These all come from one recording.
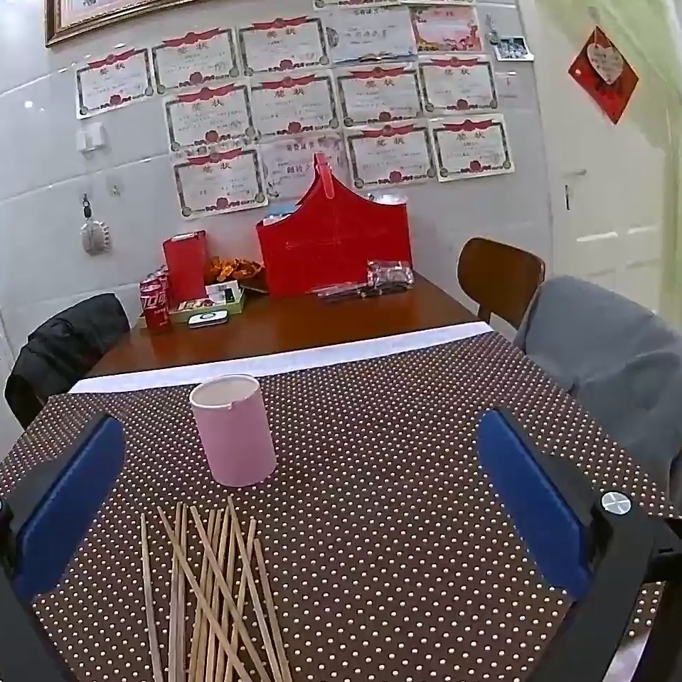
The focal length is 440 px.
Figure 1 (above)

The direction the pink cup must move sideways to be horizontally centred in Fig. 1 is right.
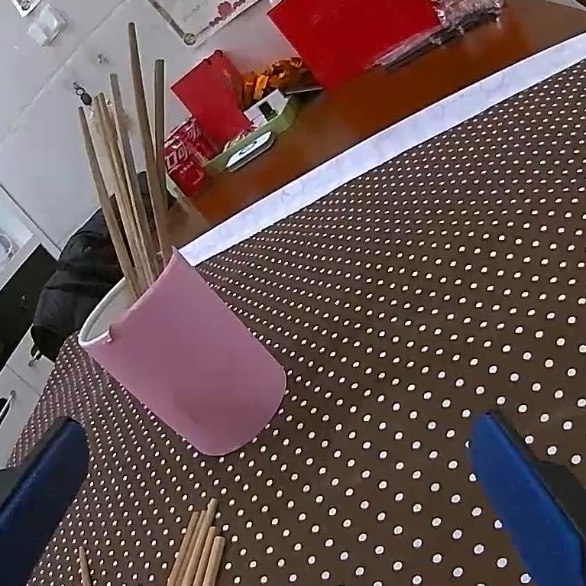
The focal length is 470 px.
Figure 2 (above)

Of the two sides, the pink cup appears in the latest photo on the left.
